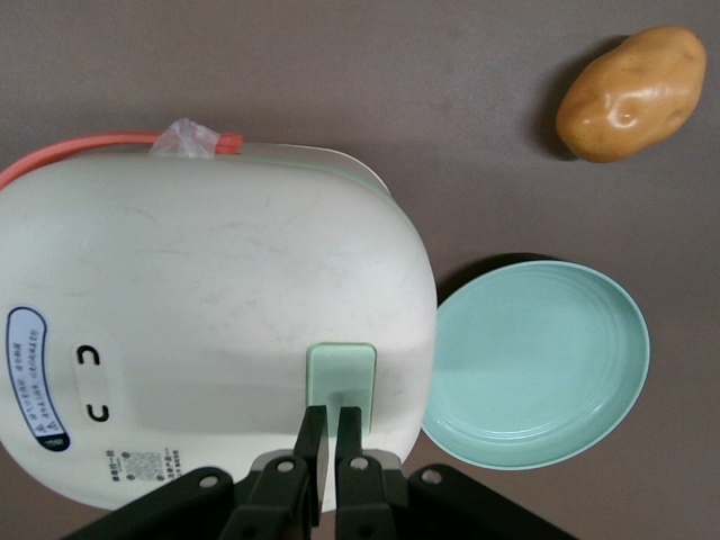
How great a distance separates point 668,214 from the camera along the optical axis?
0.337 m

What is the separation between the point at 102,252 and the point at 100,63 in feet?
0.738

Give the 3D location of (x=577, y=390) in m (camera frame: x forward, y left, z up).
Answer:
(0.380, -0.187, -0.106)

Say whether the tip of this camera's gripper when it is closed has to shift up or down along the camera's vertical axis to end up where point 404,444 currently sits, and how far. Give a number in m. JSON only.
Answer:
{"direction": "down", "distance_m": 0.021}

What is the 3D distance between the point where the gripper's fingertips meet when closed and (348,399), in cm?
1.2

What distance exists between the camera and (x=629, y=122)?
26.1 centimetres

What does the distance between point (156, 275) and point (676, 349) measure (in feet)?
1.377

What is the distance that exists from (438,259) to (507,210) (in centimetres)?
6.5

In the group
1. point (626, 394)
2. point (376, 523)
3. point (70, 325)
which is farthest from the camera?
point (626, 394)

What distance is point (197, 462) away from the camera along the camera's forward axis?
0.575ft

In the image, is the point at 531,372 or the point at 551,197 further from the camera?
the point at 531,372

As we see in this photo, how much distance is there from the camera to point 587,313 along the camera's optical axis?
353mm

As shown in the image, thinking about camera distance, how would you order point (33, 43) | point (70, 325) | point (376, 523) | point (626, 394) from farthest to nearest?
point (626, 394) → point (33, 43) → point (70, 325) → point (376, 523)

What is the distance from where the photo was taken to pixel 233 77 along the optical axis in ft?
0.986

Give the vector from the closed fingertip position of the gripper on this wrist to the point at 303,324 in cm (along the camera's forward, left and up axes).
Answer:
(0.0, 1.2, 3.4)

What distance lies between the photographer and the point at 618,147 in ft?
0.891

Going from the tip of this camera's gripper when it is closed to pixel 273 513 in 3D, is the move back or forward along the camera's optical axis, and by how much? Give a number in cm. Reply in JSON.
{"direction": "back", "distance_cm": 7.1}

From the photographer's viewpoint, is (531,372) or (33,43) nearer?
(33,43)

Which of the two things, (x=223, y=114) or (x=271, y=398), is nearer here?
(x=271, y=398)

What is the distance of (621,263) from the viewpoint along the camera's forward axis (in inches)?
13.78

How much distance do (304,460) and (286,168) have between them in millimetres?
102

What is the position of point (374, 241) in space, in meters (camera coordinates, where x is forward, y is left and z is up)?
(0.154, -0.003, 0.010)

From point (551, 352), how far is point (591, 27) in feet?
0.813

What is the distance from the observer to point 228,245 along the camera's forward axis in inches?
5.79

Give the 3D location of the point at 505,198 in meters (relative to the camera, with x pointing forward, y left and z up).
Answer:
(0.331, -0.108, 0.055)

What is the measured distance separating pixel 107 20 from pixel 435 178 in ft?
0.818

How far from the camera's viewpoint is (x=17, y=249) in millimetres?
145
